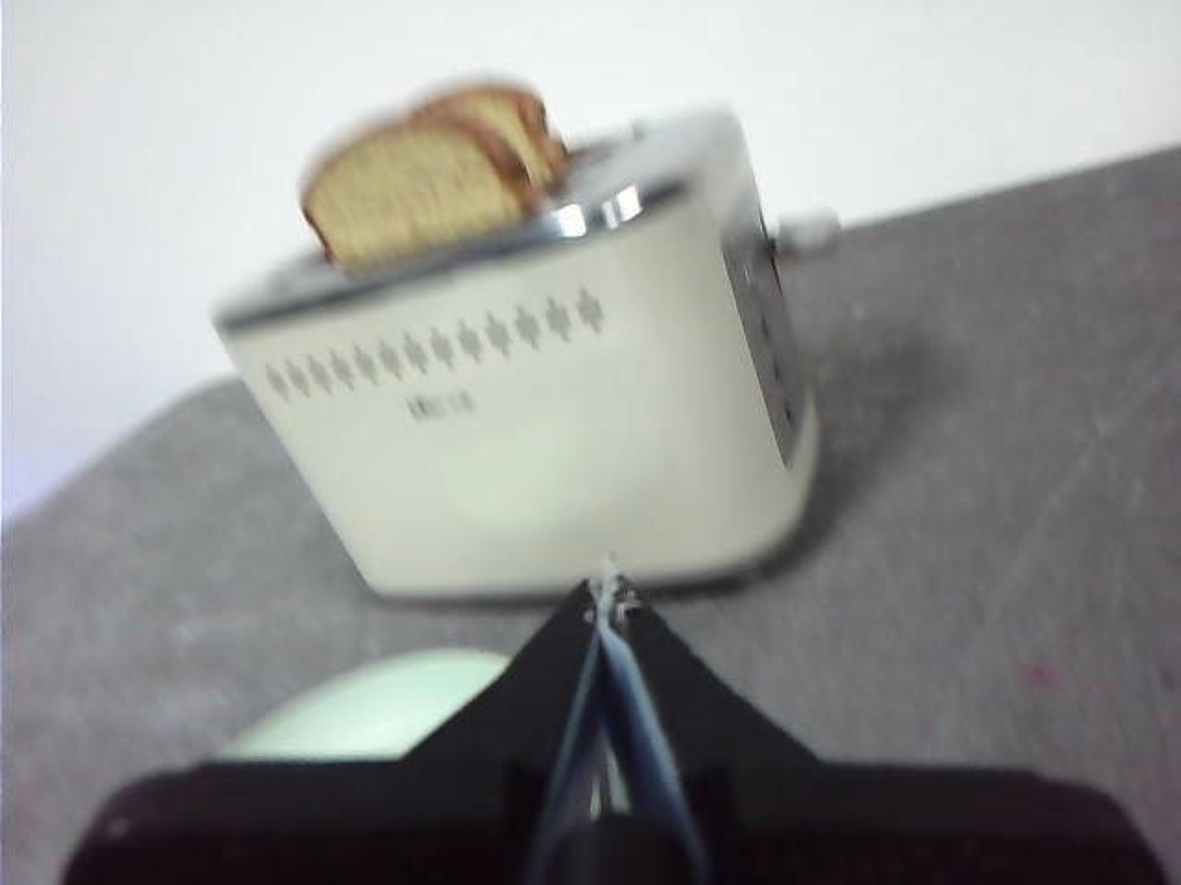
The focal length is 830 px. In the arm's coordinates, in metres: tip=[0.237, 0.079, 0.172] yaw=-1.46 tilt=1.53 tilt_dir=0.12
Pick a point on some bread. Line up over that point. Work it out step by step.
Bread: pixel (429, 179)
Where the gripper would land: below the image
Offset right in the image ≈ -0.055 m
Offset up in the image ≈ 0.236 m
Image right, in the arm's axes = (cos(yaw), sin(yaw)) = (cos(-1.46), sin(-1.46)) = (0.111, -0.994)
Image up, in the arm's axes = (-sin(yaw), cos(yaw)) = (0.994, 0.111)
Move = offset right · image right + offset up · image up = -0.055 · (0.111, -0.994) + 0.236 · (0.994, 0.111) = (0.228, 0.081) m
New position = tip + move = (0.237, 0.079) + (0.228, 0.081) = (0.465, 0.160) m
Length of the move = √(0.228² + 0.081²) = 0.242 m
Already lined up (within 0.02 m)? 0.242 ≥ 0.02, so no
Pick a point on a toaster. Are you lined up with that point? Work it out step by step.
Toaster: pixel (560, 391)
Where the gripper would land: below the image
Offset right in the image ≈ -0.027 m
Offset up in the image ≈ 0.200 m
Image right, in the arm's axes = (cos(yaw), sin(yaw)) = (cos(-1.46), sin(-1.46)) = (0.111, -0.994)
Image up, in the arm's axes = (-sin(yaw), cos(yaw)) = (0.994, 0.111)
Move = offset right · image right + offset up · image up = -0.027 · (0.111, -0.994) + 0.200 · (0.994, 0.111) = (0.196, 0.049) m
New position = tip + move = (0.237, 0.079) + (0.196, 0.049) = (0.433, 0.128) m
Length of the move = √(0.196² + 0.049²) = 0.202 m
Lined up (within 0.02 m)? 0.202 ≥ 0.02, so no
